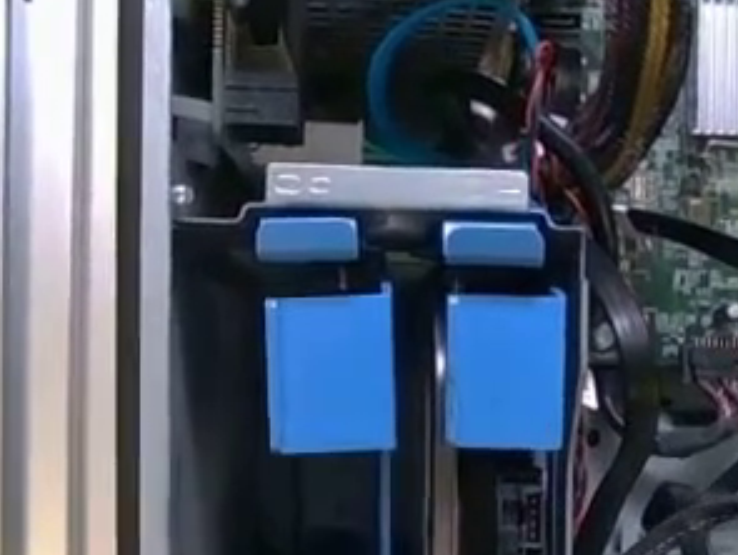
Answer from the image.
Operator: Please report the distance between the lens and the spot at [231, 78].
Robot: ~185 mm.
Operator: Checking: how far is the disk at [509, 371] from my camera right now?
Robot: ~166 mm.
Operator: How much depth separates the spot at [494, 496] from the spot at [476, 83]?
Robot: ~69 mm.
